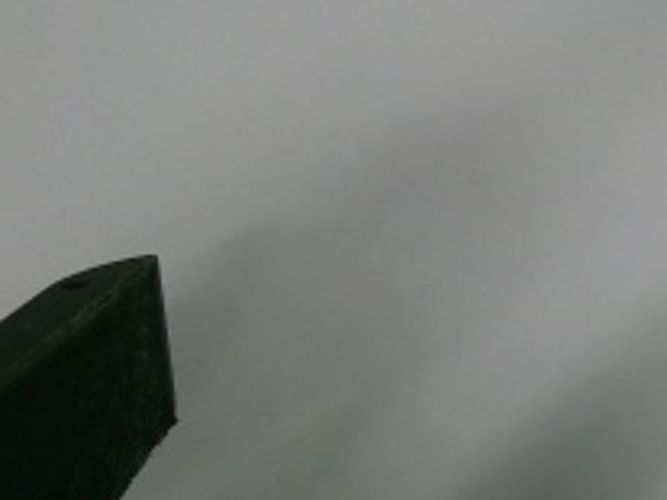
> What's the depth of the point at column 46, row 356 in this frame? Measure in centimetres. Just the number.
7.0
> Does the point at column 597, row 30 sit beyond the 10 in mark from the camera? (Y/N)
N
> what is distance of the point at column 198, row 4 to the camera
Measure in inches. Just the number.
6.6
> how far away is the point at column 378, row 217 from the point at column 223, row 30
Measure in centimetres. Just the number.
5.9
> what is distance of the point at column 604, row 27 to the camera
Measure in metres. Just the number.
0.161
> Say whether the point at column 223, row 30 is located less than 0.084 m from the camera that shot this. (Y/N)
N
